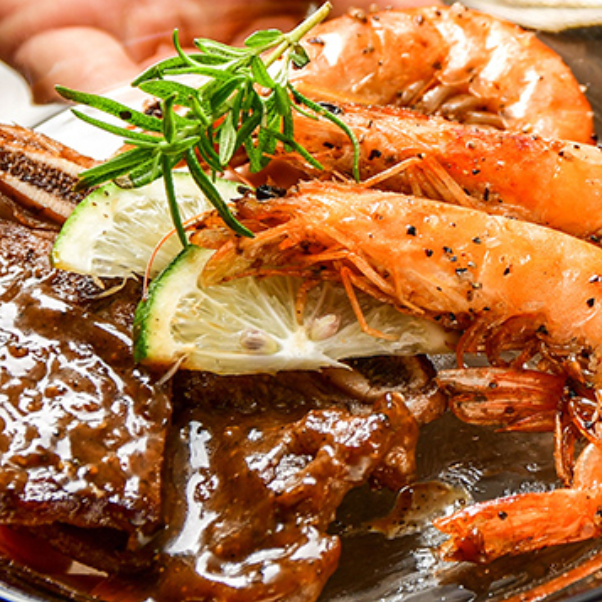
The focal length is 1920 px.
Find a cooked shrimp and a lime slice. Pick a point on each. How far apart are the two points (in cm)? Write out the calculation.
Cooked shrimp: at (499, 321), depth ≈ 30.9 cm
Lime slice: at (267, 322), depth ≈ 30.3 cm
Difference across the image ≈ 3.7 cm
Depth difference = 30.9 − 30.3 = 0.6 cm
Straight-line distance = √(difference across the image² + depth difference²) = √(3.7² + 0.6²) = 3.7 cm
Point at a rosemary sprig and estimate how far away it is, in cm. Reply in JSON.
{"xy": [208, 115], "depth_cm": 30.3}
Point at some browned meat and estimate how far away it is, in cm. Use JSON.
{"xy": [24, 383], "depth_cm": 29.6}
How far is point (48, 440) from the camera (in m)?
0.290
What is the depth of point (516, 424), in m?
0.308
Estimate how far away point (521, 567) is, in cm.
29.3
